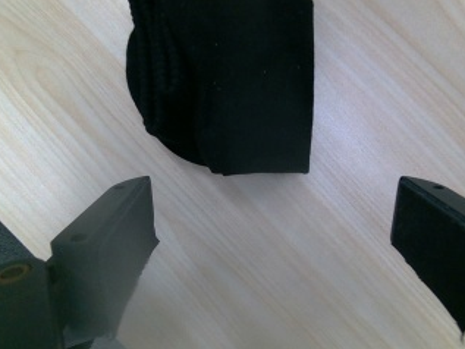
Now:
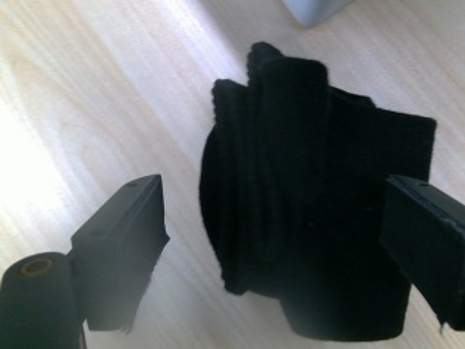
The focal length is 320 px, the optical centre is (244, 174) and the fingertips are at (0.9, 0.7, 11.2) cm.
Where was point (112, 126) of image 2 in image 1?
[58, 48]
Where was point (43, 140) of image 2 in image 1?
[1, 68]
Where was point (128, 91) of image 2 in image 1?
[67, 17]
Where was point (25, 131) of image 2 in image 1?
out of view
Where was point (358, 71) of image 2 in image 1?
out of view
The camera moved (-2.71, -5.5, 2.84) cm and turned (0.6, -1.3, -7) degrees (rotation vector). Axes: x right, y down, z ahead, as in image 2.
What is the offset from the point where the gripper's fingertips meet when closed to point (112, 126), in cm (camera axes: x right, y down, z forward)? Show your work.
Same point in image 1: (58, 48)
Lens distortion: small
With the camera's turn undone = (58, 48) rotated by (-0.6, 1.3, 7) degrees = (85, 32)
Disparity in y = 32 - 126 = -94 px
Pixels from centre = 32 - 174 = -142 px
Depth = (focal length · move down - pixels from centre · move ahead) / disparity = (320 · (-5.5) - (-142) · 2.84) / (-94) = (-1760 - (-403.28)) / (-94) = -1356.72 / (-94) = 14.4 cm
Right of the camera = (x - centre x) · depth / focal length = (112 - 244) · 14.4 / 320 = -5.9 cm
Down from the camera = (y - centre y) · depth / focal length = (126 - 174) · 14.4 / 320 = -2.2 cm
From the fingertips = (right, down, depth) - fingertips = (-5.9, -2.2, 14.4) - (0.9, 0.7, 11.2) = (-6.8, -2.9, 3.2) cm
Is that point where the fingertips would close? no
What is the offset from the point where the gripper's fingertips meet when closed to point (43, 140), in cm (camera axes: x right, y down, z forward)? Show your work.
Same point in image 1: (1, 68)
Lens distortion: small
With the camera's turn undone = (1, 68) rotated by (-0.6, 1.3, 7) degrees = (27, 46)
Disparity in y = 46 - 140 = -94 px
Pixels from centre = 46 - 174 = -128 px
Depth = (focal length · move down - pixels from centre · move ahead) / disparity = (320 · (-5.5) - (-128) · 2.84) / (-94) = (-1760 - (-363.52)) / (-94) = -1396.48 / (-94) = 14.9 cm
Right of the camera = (x - centre x) · depth / focal length = (43 - 244) · 14.9 / 320 = -9.4 cm
Down from the camera = (y - centre y) · depth / focal length = (140 - 174) · 14.9 / 320 = -1.6 cm
From the fingertips = (right, down, depth) - fingertips = (-9.4, -1.6, 14.9) - (0.9, 0.7, 11.2) = (-10.3, -2.3, 3.7) cm
Is that point where the fingertips would close? no
